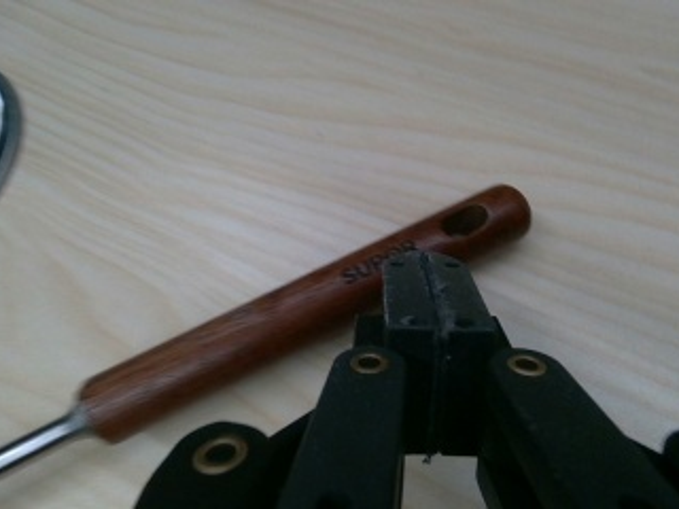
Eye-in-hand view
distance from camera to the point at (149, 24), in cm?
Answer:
21.9 centimeters
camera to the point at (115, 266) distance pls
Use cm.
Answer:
15.3 centimeters
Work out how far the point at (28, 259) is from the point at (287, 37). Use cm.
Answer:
13.4 centimeters
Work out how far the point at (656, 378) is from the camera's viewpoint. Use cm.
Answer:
11.6 centimeters
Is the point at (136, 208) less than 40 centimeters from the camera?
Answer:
yes
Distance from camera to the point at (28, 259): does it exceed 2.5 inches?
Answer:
yes
